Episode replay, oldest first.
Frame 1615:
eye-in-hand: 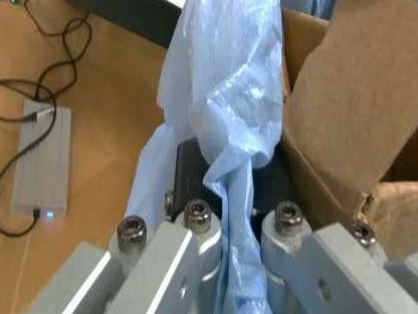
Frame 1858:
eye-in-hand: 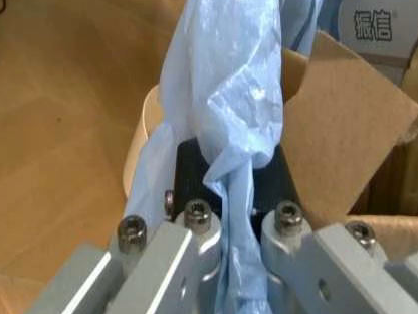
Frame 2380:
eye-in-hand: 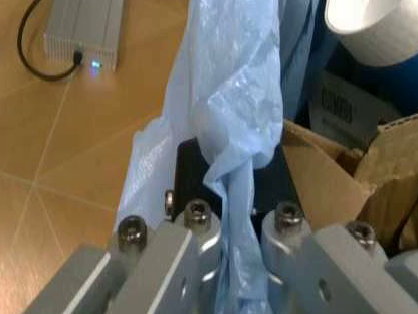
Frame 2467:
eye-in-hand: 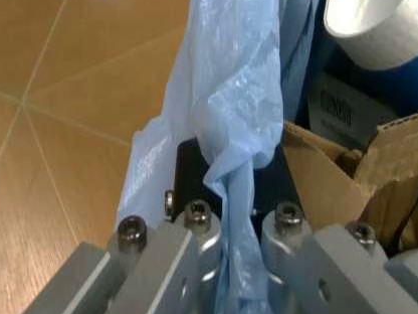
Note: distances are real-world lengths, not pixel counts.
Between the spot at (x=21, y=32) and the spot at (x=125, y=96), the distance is 0.156 metres.
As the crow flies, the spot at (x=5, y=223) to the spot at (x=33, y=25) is 0.211 metres.
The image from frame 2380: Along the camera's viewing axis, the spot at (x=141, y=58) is 0.712 metres out.
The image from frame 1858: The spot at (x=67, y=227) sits 0.870 metres from the camera.
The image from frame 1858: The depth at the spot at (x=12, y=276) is 0.764 metres.
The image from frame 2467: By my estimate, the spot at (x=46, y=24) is 0.443 metres from the camera.
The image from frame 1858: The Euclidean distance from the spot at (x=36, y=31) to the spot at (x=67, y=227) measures 0.521 metres.
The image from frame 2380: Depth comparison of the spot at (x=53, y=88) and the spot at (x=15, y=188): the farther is the spot at (x=53, y=88).
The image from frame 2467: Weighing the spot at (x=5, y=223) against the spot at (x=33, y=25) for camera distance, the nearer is the spot at (x=5, y=223).
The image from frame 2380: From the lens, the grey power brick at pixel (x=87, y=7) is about 0.659 metres away.
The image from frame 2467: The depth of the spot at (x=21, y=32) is 0.427 metres.
